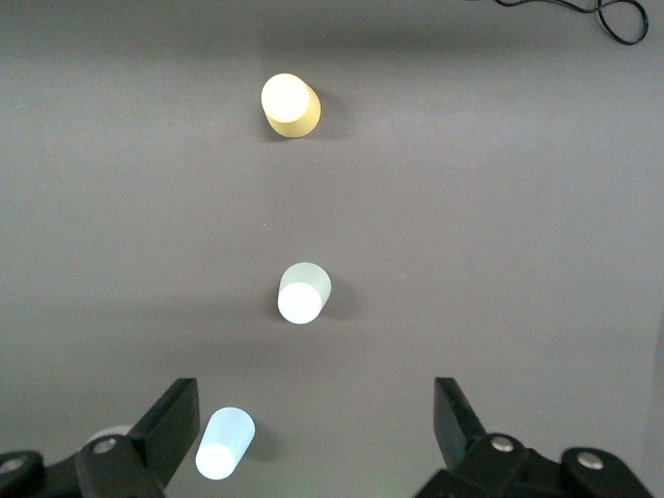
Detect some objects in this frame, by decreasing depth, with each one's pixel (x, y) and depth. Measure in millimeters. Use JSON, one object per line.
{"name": "light blue cylinder", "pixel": [229, 432], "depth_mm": 583}
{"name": "light blue cylinder", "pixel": [305, 287], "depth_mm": 512}
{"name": "yellow cylinder", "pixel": [289, 106], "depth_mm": 474}

